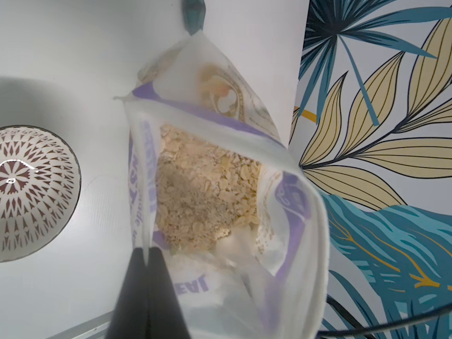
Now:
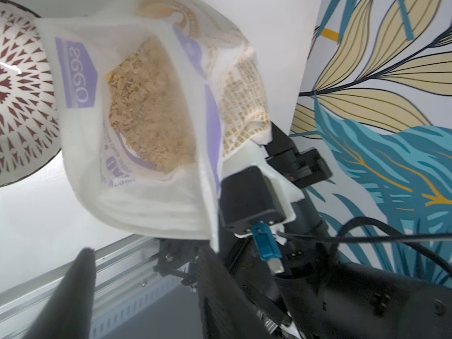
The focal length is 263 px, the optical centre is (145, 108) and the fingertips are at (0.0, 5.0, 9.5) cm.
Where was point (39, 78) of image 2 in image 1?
[51, 170]
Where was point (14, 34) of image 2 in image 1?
[36, 141]
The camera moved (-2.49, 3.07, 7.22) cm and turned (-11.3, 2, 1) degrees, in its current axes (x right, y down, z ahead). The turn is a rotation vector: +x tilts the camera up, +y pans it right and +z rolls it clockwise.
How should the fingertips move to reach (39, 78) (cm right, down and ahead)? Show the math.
Match in image 1: (51, 170)
Lens distortion: small, but non-square pixels can throw off triangulation
Depth ≈ 21.1 cm
Right of the camera = (x - centre x) · depth / focal length = (39 - 145) · 21.1 / 263 = -8.5 cm
Down from the camera = (y - centre y) · depth / focal length = (78 - 108) · 21.1 / 263 = -2.4 cm
From the fingertips = (right, down, depth) - fingertips = (-8.5, -2.4, 21.1) - (0.0, 5.0, 9.5) = (-8.5, -7.4, 11.6) cm
Between the fingers? no
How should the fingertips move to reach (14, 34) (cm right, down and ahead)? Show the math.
Match in image 1: (36, 141)
Lens distortion: small, but non-square pixels can throw off triangulation
Depth ≈ 18.9 cm
Right of the camera ≈ -9.4 cm
Down from the camera ≈ -5.0 cm
From the fingertips = (right, down, depth) - fingertips = (-9.4, -5.0, 18.9) - (0.0, 5.0, 9.5) = (-9.4, -10.0, 9.4) cm
Between the fingers? no
